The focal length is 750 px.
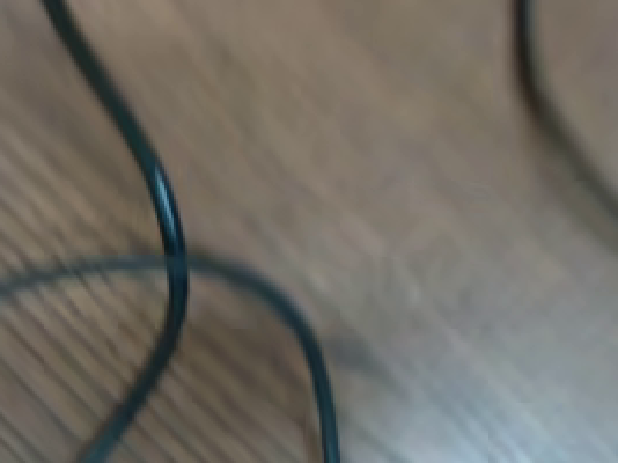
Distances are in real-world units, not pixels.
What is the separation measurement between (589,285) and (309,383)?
0.277 feet

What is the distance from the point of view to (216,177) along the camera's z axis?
20.2cm

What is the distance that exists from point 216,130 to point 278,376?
0.07 m

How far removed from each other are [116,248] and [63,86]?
1.77 inches

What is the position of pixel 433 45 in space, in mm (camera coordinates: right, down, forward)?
(36, -53, 219)

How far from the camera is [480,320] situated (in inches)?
8.00

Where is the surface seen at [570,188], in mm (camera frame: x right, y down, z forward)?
(75, -12, 215)

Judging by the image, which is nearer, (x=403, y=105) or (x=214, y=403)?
(x=214, y=403)

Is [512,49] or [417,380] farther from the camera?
[512,49]

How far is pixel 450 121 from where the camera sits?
215 mm

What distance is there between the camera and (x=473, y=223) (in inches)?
8.22

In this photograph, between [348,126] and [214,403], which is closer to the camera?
[214,403]

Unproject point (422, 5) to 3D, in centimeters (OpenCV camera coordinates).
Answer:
(3.3, -6.4, 22.1)

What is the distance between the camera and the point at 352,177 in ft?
0.68

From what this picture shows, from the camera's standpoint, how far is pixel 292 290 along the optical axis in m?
0.20

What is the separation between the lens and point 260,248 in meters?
0.20

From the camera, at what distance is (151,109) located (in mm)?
204

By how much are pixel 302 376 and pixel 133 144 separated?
2.93 inches

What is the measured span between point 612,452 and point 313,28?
14.4cm

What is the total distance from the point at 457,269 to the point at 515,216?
23mm

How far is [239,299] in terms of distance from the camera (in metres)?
0.20
